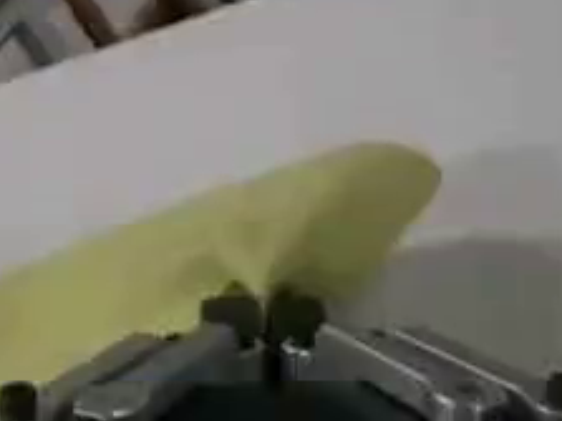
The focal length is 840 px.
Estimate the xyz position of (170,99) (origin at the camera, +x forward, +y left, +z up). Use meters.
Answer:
(0.499, 0.067, 0.067)

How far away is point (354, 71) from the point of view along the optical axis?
0.420 meters

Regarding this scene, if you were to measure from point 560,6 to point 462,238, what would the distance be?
0.139 metres

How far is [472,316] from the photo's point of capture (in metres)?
0.278

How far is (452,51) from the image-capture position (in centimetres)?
39.2

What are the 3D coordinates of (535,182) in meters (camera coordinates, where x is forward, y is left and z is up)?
(0.305, -0.091, 0.010)

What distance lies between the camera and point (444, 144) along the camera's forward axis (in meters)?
0.345

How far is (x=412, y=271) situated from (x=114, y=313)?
129 millimetres

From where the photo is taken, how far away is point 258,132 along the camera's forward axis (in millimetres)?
423

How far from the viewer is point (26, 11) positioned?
3.529ft

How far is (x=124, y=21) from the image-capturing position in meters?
1.563

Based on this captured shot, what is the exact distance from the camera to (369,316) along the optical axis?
0.981 feet

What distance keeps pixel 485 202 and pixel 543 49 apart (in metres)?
0.091

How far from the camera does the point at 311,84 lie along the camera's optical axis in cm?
43.3

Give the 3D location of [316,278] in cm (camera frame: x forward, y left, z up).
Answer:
(30.3, -1.2, -2.4)

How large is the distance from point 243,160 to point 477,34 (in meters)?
0.127
